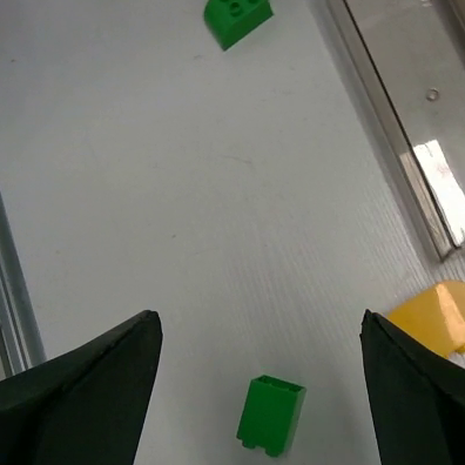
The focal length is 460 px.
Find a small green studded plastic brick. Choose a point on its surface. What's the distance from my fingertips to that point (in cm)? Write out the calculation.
Where the fingertips would meet: pixel (260, 323), depth ≈ 14.9 cm
Small green studded plastic brick: pixel (275, 399), depth ≈ 28.7 cm
Ahead = object depth - fingertip depth = 28.7 - 14.9 = 13.8 cm
Right of the fingertips ≈ 0.3 cm
Down from the fingertips ≈ 6.3 cm
Straight-line distance = sqrt(ahead^2 + right^2 + down^2) = sqrt(13.8^2 + 0.3^2 + 6.3^2) = 15.2 cm
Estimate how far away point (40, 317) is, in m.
0.367
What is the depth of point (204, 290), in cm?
33.8
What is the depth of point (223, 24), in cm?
34.0
